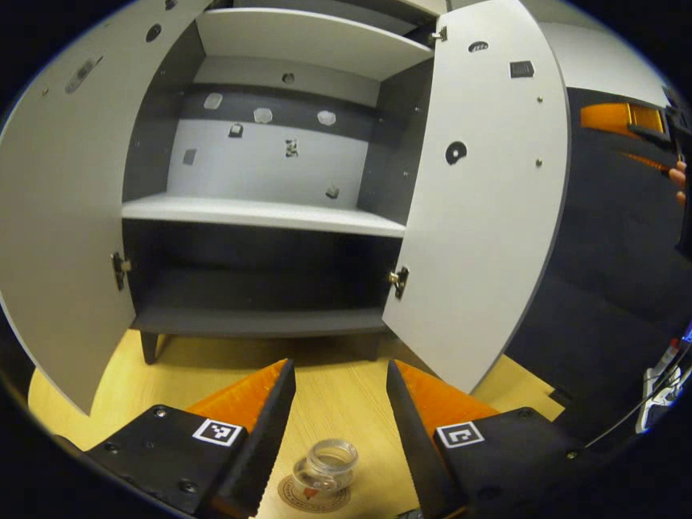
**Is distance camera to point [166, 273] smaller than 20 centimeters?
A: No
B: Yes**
A

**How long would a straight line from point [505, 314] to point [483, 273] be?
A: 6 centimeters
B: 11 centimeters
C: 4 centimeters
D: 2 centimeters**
A

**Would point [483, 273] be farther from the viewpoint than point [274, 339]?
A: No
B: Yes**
A

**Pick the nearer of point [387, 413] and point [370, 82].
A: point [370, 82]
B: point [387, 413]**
B

